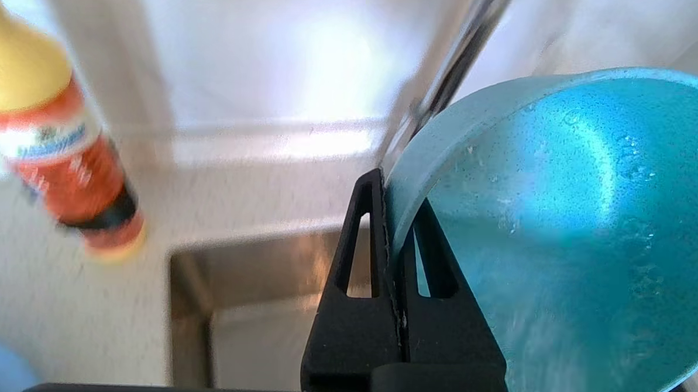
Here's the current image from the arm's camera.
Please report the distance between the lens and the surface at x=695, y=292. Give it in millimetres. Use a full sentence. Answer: The camera is separated from the surface at x=695, y=292 by 125 mm.
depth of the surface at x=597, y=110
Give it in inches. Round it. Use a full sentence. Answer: From the lens, the surface at x=597, y=110 is about 5 in away.
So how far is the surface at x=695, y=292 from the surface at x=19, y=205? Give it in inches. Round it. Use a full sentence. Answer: Taking depth into account, the surface at x=695, y=292 and the surface at x=19, y=205 are 19 in apart.
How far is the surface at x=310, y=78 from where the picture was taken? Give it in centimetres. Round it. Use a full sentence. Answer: From the lens, the surface at x=310, y=78 is about 38 cm away.
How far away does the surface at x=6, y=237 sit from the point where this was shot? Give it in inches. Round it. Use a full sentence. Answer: The range from the camera to the surface at x=6, y=237 is 13 in.
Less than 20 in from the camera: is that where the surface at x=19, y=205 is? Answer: Yes
